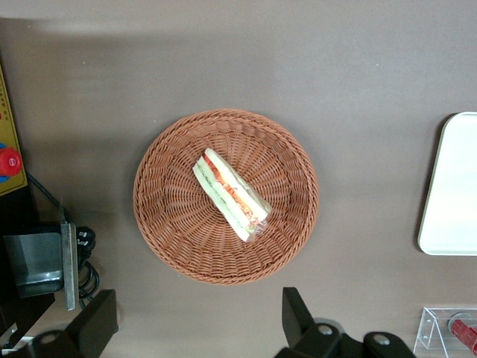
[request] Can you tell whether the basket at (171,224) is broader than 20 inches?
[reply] nope
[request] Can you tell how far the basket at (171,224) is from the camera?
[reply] approximately 0.504 metres
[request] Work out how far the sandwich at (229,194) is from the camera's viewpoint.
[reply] approximately 0.408 metres
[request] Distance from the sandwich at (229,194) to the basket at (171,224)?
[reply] approximately 0.152 metres
